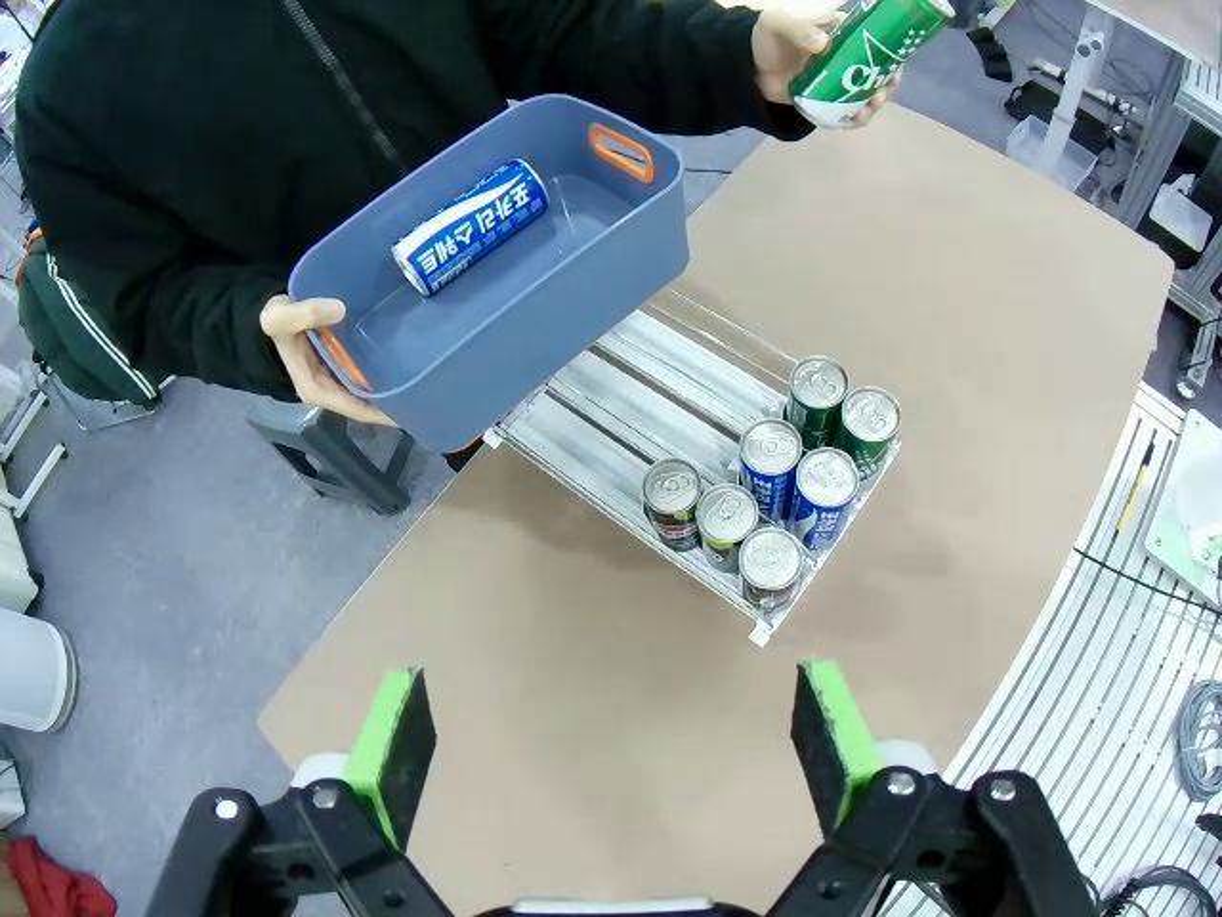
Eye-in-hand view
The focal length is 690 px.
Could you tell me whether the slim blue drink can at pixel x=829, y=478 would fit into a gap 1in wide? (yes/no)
no
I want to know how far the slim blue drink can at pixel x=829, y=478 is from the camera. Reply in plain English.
From the lens, the slim blue drink can at pixel x=829, y=478 is about 21.0in away.
